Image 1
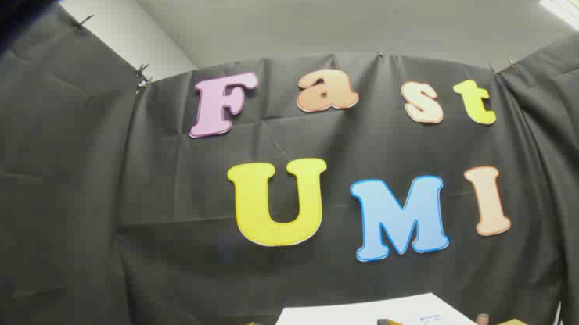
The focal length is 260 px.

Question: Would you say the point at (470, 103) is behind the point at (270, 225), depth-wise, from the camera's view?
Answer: Yes.

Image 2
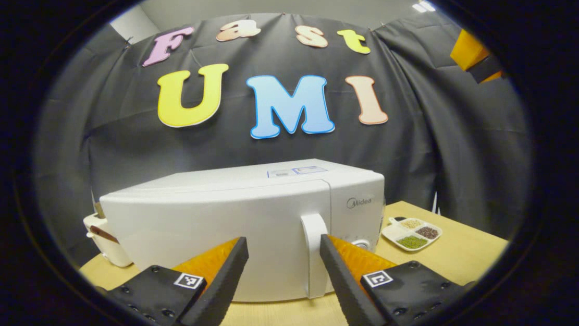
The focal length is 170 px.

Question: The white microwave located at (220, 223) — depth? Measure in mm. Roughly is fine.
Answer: 163 mm, roughly.

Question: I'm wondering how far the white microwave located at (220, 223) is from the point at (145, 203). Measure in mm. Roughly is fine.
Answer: Just about 110 mm.

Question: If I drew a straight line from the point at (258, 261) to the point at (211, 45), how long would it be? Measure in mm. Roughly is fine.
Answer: That's roughly 1040 mm.

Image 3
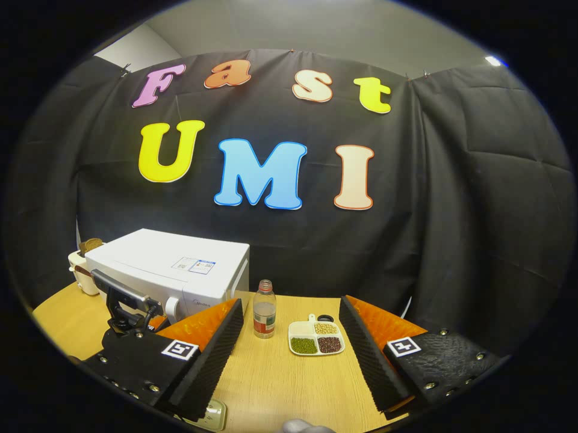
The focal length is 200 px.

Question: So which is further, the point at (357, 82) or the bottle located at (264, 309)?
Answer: The more distant is the point at (357, 82).

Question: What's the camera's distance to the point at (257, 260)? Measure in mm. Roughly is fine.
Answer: 742 mm from the camera.

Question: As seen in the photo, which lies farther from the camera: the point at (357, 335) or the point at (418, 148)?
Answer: The point at (418, 148) is farther.

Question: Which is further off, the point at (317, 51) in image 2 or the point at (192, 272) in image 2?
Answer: The point at (317, 51) in image 2, I'd say.

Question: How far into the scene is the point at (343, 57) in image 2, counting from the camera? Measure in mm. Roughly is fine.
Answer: The depth is 751 mm.

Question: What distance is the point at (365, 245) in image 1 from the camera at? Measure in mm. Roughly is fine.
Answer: 767 mm or so.

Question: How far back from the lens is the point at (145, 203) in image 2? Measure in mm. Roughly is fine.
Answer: 147 mm.

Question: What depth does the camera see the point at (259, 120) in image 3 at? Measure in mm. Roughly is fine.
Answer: Somewhere near 688 mm.

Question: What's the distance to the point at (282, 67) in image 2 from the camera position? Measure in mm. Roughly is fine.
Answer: About 670 mm from the camera.

